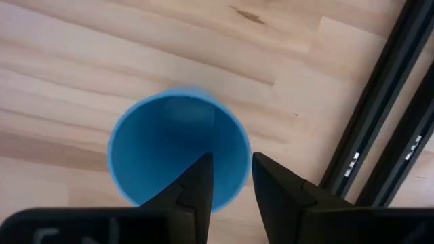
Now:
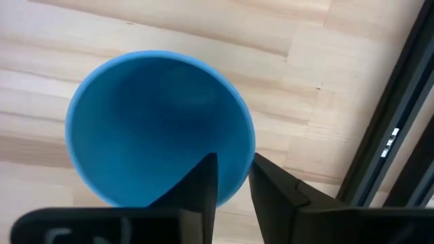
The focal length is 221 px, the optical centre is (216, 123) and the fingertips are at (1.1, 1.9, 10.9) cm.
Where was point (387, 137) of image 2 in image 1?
[350, 158]
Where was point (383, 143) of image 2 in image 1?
[346, 164]
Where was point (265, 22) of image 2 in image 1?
[256, 56]
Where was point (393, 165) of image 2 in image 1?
[354, 183]
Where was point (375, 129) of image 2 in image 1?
[341, 151]
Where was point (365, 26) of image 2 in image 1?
[336, 67]
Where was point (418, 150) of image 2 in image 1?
[375, 172]
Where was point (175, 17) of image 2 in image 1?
[180, 45]
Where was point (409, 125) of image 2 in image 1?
[367, 151]
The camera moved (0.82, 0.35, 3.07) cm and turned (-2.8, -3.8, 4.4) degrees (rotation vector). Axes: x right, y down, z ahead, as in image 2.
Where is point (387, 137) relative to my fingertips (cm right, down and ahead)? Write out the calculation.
Match in image 1: (350, 158)
Lens distortion: small
Without the rotation = (350, 158) rotated by (2.8, 3.8, -4.4) degrees = (372, 137)
Disparity in x = 372 - 387 = -15 px
Pixels from centre = 372 - 216 = 156 px
Depth = (focal length * move right - pixels from centre * move ahead) / disparity = (221 * 0.82 - 156 * 3.07) / (-15) = (181.22 - 478.92) / (-15) = -297.7 / (-15) = 19.8 cm
Right of the camera ~ 15.5 cm
Down from the camera ~ 1.3 cm
Offset = (right, down, depth) - fingertips = (15.5, 1.3, 19.8) - (1.1, 1.9, 10.9) = (14.4, -0.6, 8.9) cm
Between the fingers? no
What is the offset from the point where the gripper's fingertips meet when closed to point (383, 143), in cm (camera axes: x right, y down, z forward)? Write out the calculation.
Match in image 1: (346, 164)
Lens distortion: small
Without the rotation = (346, 164) rotated by (2.8, 3.8, -4.4) degrees = (368, 143)
Disparity in x = 368 - 383 = -15 px
Pixels from centre = 368 - 216 = 152 px
Depth = (focal length * move right - pixels from centre * move ahead) / disparity = (221 * 0.82 - 152 * 3.07) / (-15) = (181.22 - 466.64) / (-15) = -285.42 / (-15) = 19.0 cm
Right of the camera ~ 14.5 cm
Down from the camera ~ 1.8 cm
Offset = (right, down, depth) - fingertips = (14.5, 1.8, 19.0) - (1.1, 1.9, 10.9) = (13.4, -0.1, 8.1) cm
Between the fingers? no
